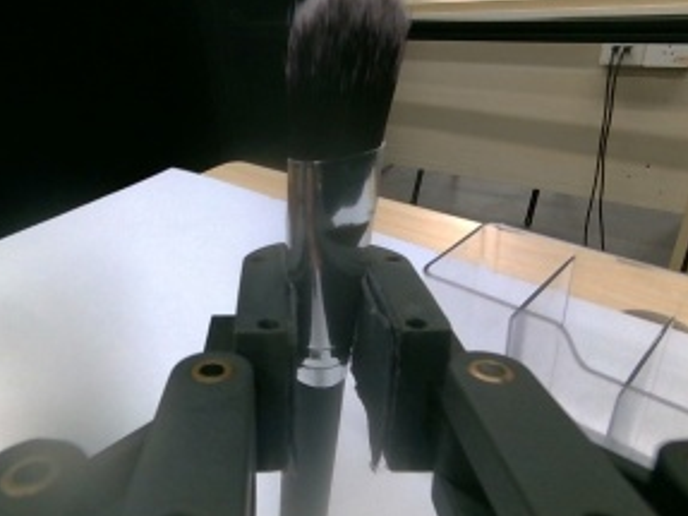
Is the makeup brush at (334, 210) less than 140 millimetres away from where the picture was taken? yes
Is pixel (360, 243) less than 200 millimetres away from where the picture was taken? yes
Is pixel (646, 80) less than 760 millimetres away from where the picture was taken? no
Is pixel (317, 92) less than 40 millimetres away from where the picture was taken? no
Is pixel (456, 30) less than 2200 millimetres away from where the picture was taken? yes
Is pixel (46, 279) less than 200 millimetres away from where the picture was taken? no
